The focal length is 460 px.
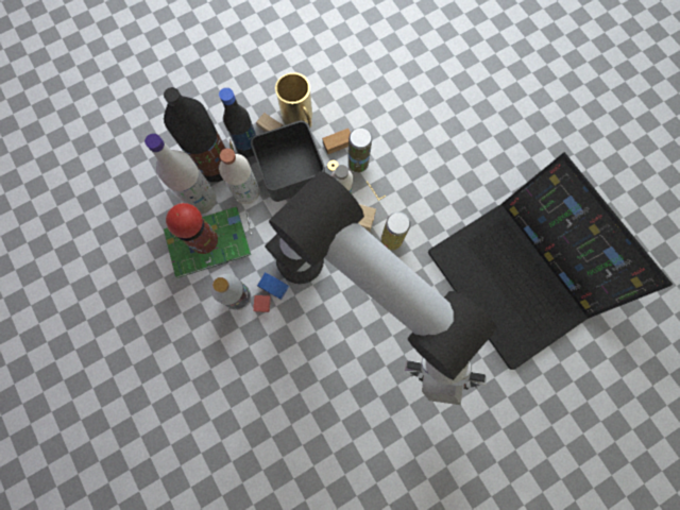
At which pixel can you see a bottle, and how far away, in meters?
[231, 292], 0.942 meters

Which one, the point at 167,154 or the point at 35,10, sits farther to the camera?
the point at 35,10

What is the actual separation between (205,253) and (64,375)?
41.1 centimetres

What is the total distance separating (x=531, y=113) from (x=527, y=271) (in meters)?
0.42

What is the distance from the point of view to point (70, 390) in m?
1.02

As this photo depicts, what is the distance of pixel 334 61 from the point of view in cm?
122.7

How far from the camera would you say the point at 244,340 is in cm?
105.2

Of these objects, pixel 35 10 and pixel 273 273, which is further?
pixel 35 10

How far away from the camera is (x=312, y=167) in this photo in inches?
45.30

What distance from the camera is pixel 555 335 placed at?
104.4cm

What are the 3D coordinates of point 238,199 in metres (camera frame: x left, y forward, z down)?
(0.243, 1.104, -0.134)

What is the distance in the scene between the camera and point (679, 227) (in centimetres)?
111.8

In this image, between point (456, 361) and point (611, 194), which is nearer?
point (456, 361)

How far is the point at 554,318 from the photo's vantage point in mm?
1052

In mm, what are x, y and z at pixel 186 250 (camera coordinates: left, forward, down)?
(362, 1087, -11)

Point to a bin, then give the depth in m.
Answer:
(287, 158), 1.156 m

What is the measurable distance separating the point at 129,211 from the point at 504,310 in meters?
0.92

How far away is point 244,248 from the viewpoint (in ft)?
3.57

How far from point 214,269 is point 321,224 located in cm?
60.3

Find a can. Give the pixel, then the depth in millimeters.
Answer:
(359, 149), 1024 millimeters
